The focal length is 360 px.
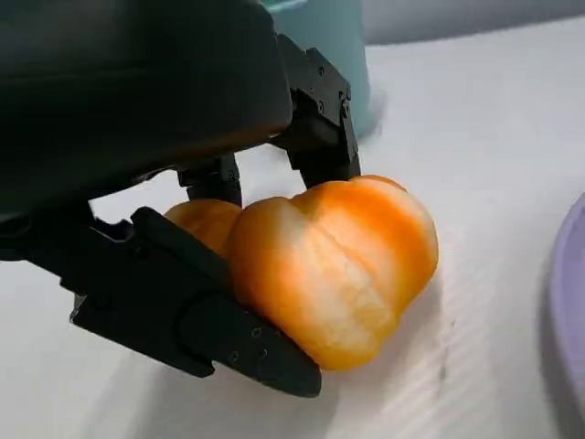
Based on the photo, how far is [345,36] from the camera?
205mm

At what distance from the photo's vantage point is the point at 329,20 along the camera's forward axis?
194 millimetres

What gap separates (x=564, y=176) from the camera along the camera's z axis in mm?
177

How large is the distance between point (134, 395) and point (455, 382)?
0.459ft

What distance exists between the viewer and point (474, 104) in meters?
0.239

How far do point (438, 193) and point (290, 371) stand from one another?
0.134 m

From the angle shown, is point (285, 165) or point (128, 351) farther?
point (285, 165)

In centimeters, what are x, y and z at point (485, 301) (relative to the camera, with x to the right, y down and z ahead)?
(7.7, 3.3, 14.6)

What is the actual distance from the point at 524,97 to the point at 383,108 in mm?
91

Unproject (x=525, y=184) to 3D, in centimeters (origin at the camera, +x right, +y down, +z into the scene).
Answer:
(11.6, -1.9, 18.1)

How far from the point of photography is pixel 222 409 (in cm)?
14.9

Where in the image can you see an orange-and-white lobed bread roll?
(329, 264)

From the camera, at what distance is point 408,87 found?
0.917ft

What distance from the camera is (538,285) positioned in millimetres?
144

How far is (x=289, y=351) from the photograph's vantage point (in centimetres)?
10.0

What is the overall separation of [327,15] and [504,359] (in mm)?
183

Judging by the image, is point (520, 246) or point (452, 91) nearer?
point (520, 246)

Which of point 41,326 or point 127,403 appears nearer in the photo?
point 127,403
